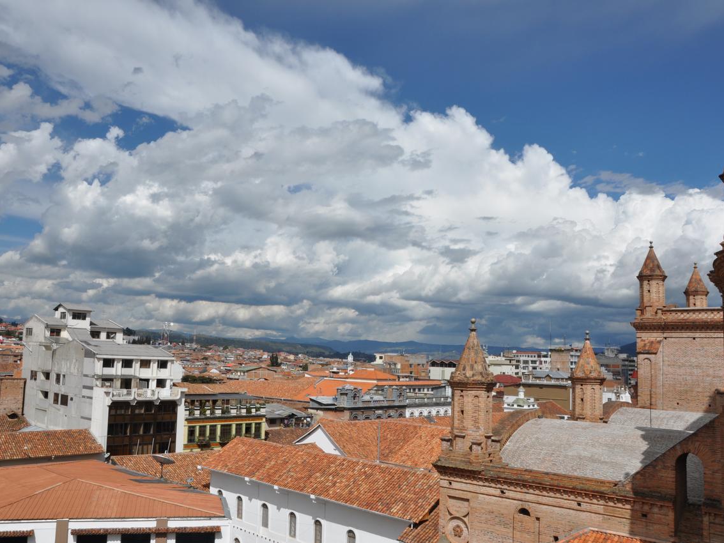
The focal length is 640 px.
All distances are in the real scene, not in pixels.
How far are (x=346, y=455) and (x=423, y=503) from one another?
15.8 meters

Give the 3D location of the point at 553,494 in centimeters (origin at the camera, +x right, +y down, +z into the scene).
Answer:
(705, 819, 2336)

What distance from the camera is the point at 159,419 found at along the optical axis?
192 ft

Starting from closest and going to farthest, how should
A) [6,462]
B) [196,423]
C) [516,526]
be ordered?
1. [516,526]
2. [6,462]
3. [196,423]

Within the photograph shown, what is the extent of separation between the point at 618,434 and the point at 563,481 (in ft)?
11.8

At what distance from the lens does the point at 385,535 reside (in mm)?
29054

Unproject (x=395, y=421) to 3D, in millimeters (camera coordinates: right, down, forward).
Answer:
(2536, 11483, 48605)

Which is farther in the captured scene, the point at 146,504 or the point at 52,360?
the point at 52,360

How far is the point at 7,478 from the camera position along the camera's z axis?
35.3 m

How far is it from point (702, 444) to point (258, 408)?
5185 cm

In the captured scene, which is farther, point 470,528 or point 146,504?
point 146,504

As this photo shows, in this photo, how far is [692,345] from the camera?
40.0m

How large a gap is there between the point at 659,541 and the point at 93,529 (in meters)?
23.7

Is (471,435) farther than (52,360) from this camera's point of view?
No

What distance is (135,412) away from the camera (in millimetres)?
57144

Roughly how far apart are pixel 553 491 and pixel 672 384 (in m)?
21.3

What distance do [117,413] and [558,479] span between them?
43.9m

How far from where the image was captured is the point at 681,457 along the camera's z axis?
2133 cm

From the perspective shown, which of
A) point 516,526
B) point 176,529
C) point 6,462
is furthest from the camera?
point 6,462

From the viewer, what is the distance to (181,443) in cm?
5930

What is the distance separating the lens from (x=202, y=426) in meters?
61.4

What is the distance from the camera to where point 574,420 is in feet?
105

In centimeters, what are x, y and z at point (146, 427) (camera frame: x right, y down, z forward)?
(-1945, 1411, 5773)
